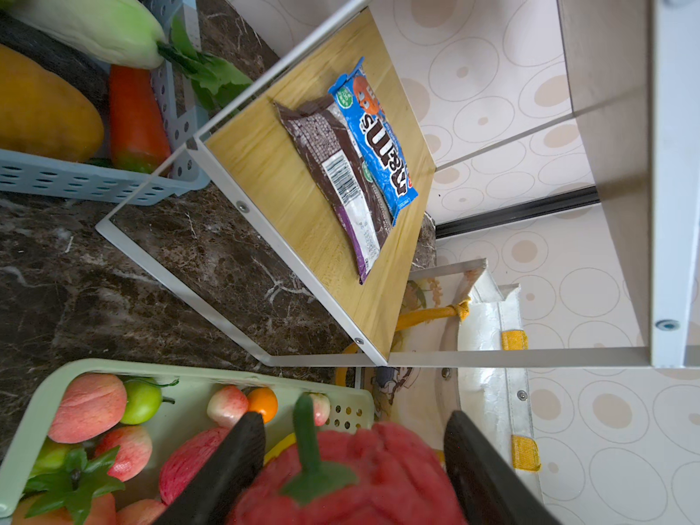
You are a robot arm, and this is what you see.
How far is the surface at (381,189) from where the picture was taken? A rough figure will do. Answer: 27cm.
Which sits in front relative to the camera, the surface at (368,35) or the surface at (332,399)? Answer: The surface at (368,35).
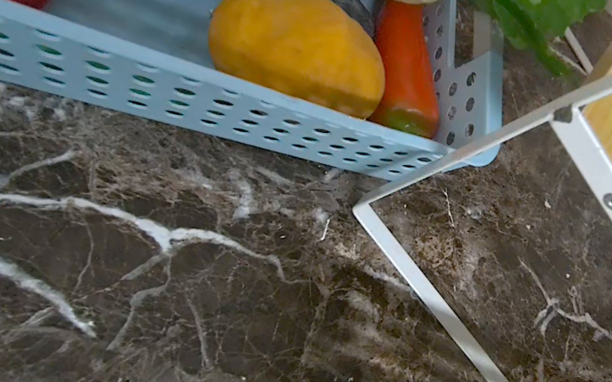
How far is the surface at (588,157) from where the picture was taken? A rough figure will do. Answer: 15cm.
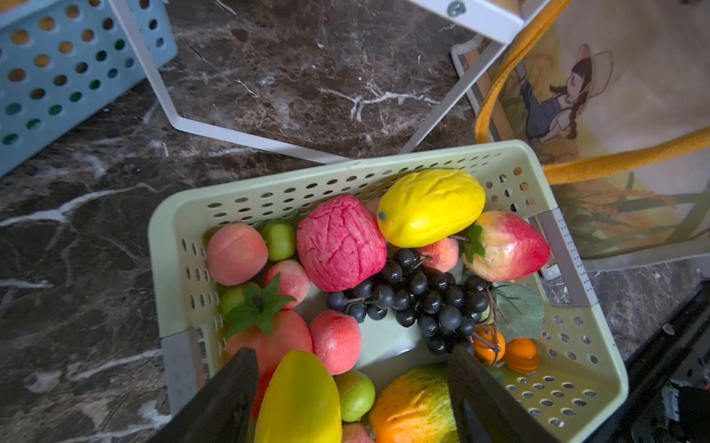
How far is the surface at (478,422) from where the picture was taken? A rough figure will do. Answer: 7cm.
